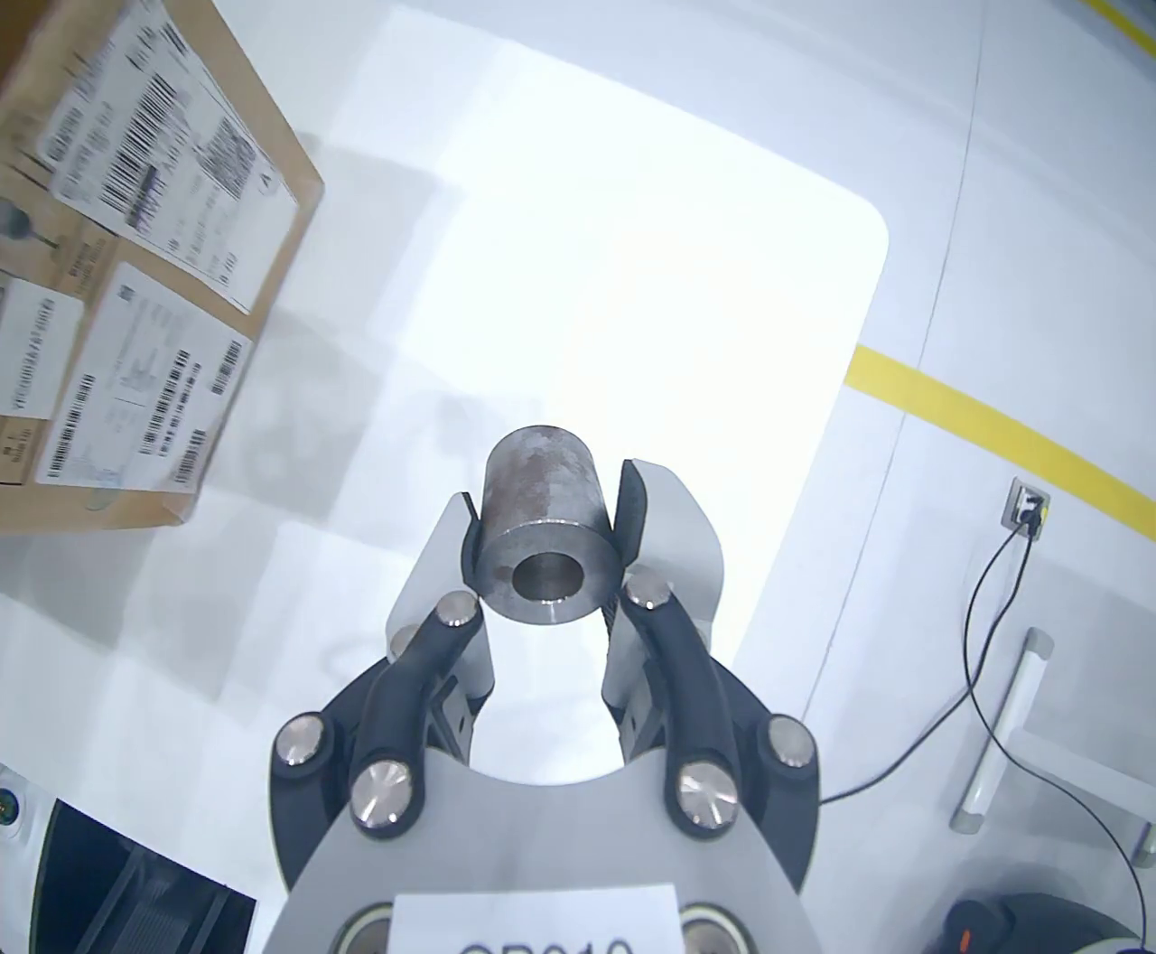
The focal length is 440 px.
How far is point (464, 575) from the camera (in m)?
0.097
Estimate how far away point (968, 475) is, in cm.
100.0
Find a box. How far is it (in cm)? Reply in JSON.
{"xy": [136, 270], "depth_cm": 17.6}
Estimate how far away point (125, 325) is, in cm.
18.2
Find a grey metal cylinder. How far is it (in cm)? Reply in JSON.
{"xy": [545, 533], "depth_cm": 10.1}
